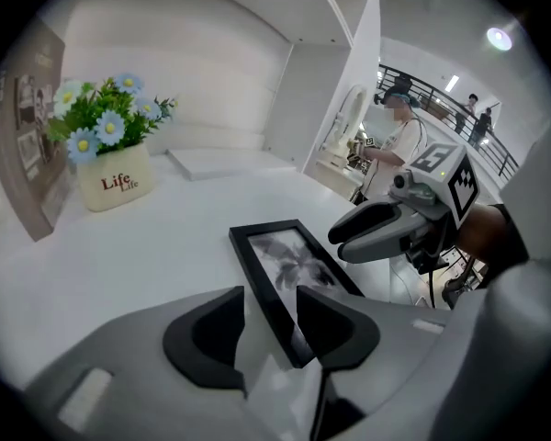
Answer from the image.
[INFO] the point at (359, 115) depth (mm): 1269
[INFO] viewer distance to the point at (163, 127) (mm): 275
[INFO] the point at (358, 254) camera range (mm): 133
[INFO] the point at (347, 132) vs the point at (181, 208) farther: point at (347, 132)
